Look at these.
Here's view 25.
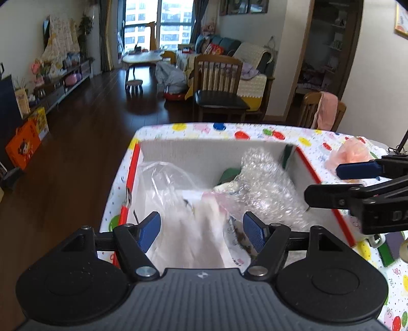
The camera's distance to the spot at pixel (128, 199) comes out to 20cm.
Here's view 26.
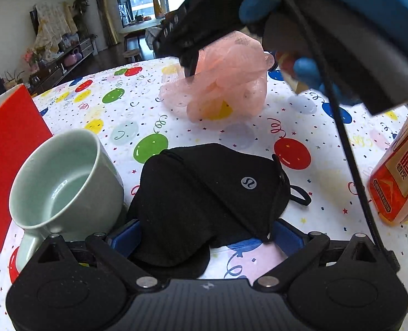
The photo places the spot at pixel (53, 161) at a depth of 14cm.
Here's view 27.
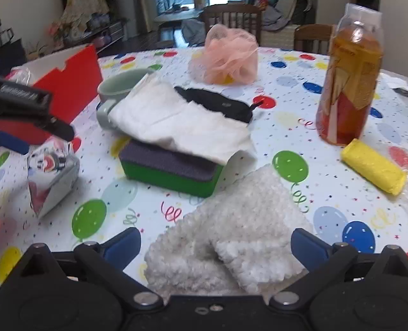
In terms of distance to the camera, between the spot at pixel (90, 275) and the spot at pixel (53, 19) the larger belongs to the spot at pixel (53, 19).
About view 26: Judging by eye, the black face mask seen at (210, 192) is 15cm from the camera.
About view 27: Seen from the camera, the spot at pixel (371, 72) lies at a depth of 20cm.
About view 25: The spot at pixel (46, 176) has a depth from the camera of 121cm.
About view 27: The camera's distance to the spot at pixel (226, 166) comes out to 26cm.
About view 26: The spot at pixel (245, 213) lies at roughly 14cm from the camera.
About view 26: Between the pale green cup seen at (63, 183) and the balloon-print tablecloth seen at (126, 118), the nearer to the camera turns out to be the pale green cup.
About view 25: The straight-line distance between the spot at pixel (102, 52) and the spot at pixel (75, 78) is 128cm.
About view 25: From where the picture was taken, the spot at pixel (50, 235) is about 86cm away.
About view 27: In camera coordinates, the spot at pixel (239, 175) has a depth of 25cm.
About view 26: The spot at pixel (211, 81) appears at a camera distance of 21cm.
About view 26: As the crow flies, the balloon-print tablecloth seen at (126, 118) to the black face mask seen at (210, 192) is 18cm.
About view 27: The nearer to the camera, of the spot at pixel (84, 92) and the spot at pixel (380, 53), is the spot at pixel (380, 53).
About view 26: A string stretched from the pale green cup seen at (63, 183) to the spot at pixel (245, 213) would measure 16cm.
